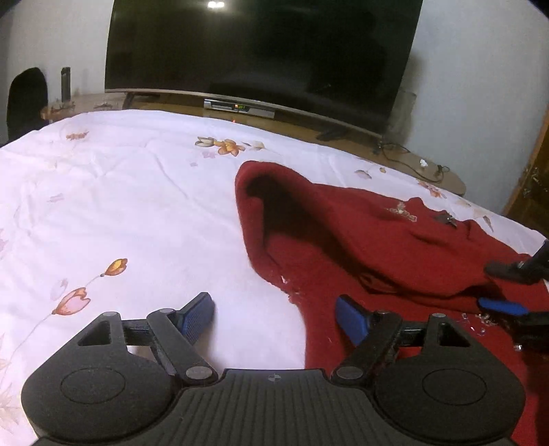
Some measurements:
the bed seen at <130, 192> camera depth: 0.220 m
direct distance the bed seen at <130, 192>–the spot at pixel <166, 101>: 0.914 m
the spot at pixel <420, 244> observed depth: 0.232 m
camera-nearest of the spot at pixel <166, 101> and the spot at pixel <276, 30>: The spot at pixel <276, 30>
